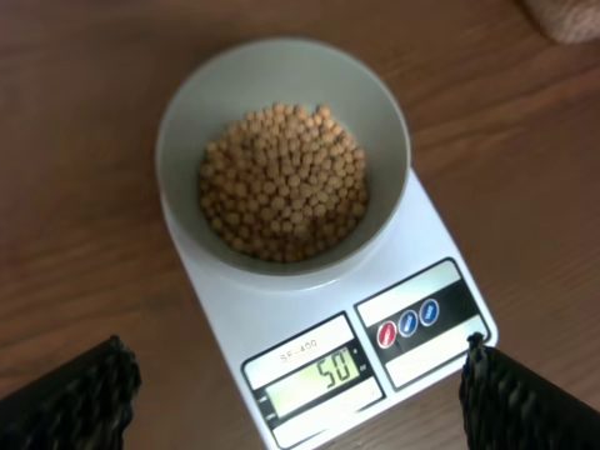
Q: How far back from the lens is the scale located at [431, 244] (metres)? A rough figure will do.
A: 0.25 metres
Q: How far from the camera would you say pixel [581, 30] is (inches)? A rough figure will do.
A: 11 inches
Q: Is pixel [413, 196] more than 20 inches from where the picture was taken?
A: no
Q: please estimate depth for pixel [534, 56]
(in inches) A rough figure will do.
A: 12 inches
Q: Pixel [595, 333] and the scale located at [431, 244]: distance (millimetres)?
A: 124 millimetres
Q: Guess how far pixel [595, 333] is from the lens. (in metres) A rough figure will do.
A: 0.26 metres
